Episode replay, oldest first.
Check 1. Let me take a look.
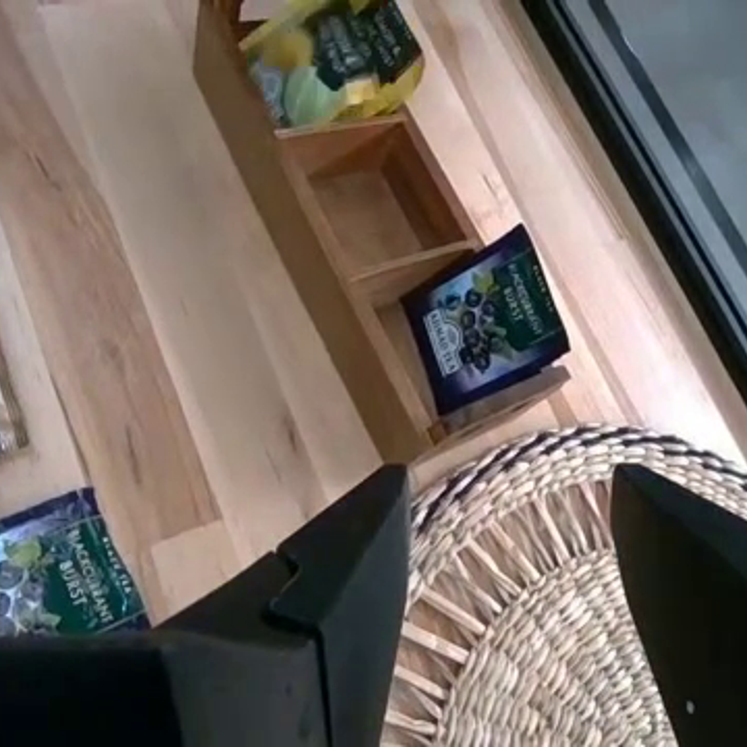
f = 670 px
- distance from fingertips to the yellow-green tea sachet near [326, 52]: 29.9 cm
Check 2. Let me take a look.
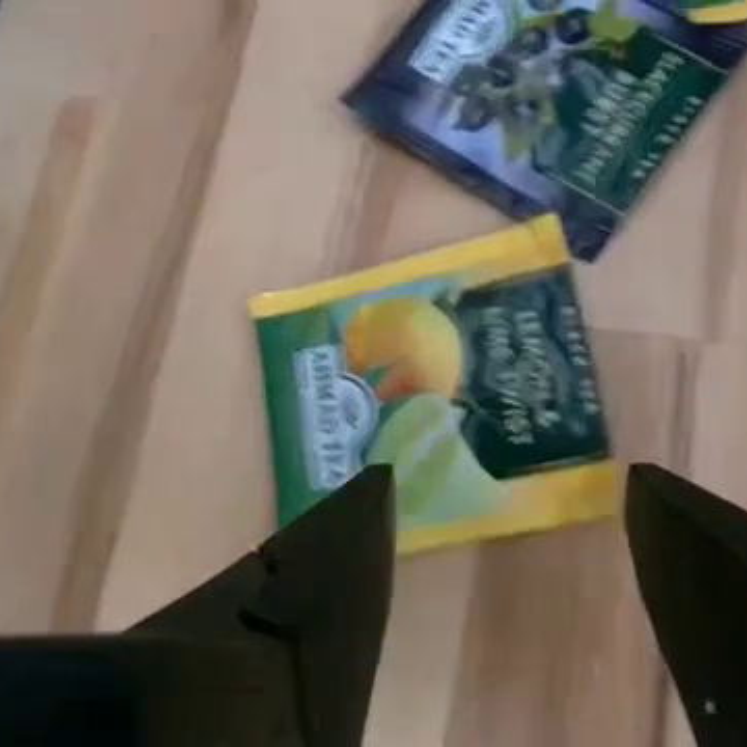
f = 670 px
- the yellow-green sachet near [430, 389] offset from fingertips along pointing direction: 4.5 cm
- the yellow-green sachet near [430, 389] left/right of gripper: left
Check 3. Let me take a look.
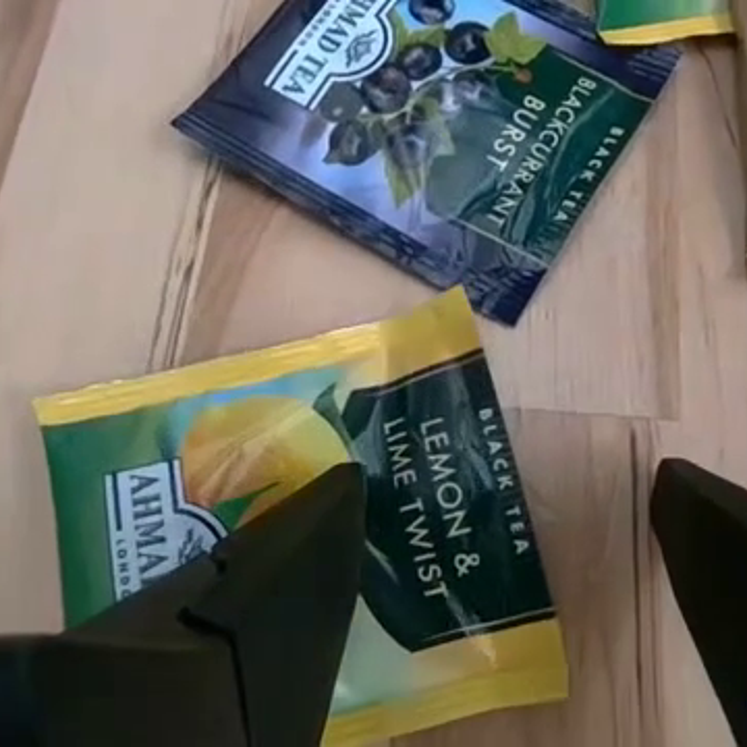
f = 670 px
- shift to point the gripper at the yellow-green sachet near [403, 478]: left: 1.9 cm / up: 0.2 cm
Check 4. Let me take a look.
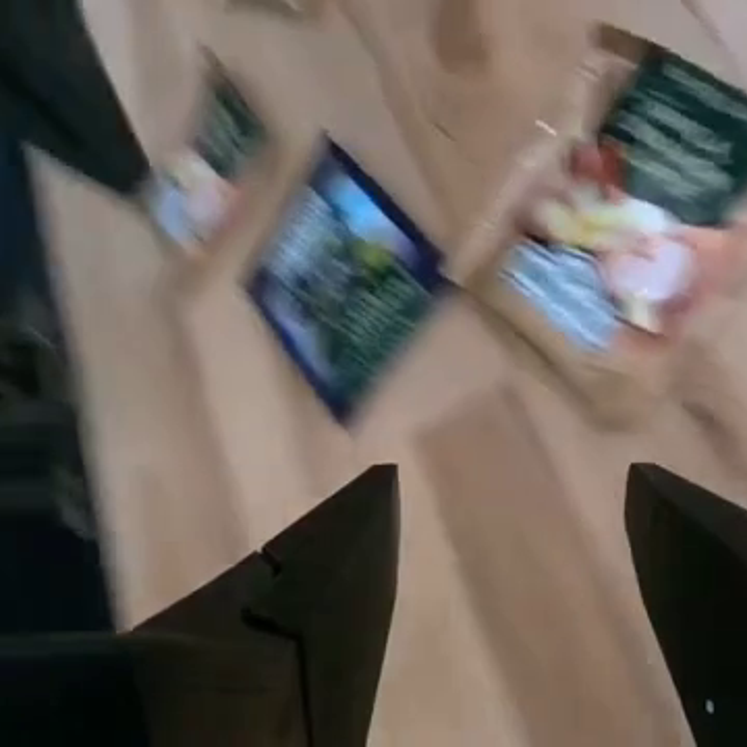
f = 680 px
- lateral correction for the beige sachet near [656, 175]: right: 3.4 cm
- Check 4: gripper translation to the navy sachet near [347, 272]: left: 4.6 cm / up: 1.0 cm / forward: 11.4 cm
